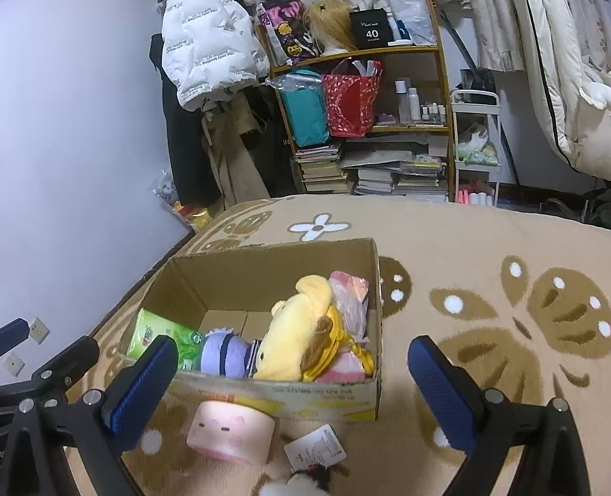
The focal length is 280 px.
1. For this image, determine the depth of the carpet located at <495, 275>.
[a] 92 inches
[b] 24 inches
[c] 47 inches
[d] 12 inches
d
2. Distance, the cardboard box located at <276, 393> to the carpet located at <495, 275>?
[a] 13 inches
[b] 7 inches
a
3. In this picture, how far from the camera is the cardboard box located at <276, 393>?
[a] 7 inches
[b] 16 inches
a
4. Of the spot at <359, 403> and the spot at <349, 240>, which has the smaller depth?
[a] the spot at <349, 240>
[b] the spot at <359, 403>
b
